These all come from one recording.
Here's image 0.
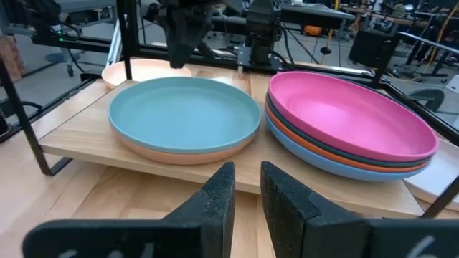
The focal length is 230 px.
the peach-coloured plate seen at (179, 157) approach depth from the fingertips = 10.6 cm
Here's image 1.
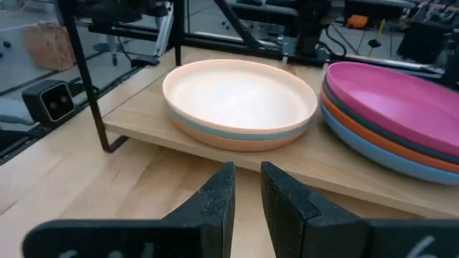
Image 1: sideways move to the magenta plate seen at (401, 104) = right 20.7 cm
